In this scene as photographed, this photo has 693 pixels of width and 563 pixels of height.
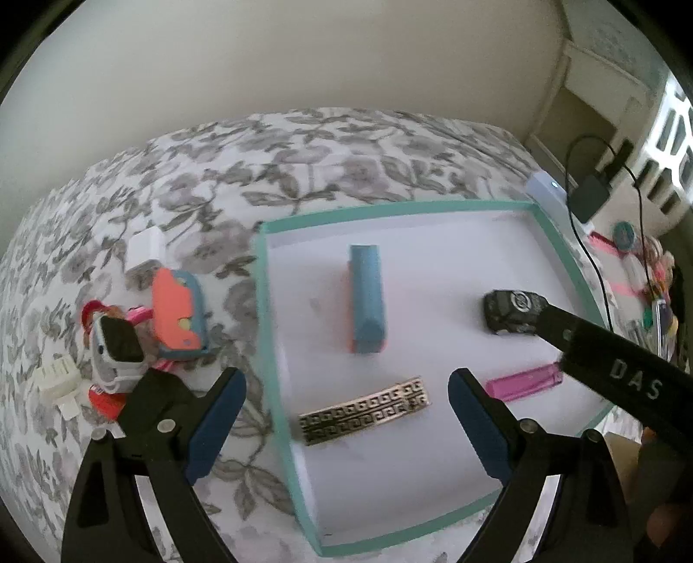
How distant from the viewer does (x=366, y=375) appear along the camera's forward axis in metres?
0.171

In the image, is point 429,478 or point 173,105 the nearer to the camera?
point 429,478

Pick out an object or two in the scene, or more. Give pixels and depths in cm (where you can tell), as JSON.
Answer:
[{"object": "small white block", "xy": [145, 251], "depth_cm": 18.4}, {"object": "smartwatch", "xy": [119, 342], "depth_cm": 12.0}, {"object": "shallow tray", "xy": [277, 347]}, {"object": "white connector", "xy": [59, 375]}, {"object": "black toy car", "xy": [513, 312], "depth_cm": 16.7}, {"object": "grey floral bedspread", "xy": [303, 147], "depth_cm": 29.1}]

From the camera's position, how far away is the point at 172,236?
22.2cm

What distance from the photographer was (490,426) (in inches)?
2.77

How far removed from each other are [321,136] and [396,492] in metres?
0.385

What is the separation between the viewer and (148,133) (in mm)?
336

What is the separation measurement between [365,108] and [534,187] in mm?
318

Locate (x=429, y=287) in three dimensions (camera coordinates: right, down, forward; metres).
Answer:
(0.066, -0.008, 0.203)

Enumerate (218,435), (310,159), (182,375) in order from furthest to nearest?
(310,159)
(182,375)
(218,435)

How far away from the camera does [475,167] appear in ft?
0.968

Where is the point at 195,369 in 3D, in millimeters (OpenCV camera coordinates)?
(-110, 52, 168)

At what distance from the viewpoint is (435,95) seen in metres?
0.369

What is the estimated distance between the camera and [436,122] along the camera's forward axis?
13.96 inches

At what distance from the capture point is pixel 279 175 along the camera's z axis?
0.255 m

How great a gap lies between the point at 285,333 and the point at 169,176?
0.280 m

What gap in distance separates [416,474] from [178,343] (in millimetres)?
178

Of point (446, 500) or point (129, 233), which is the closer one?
point (446, 500)
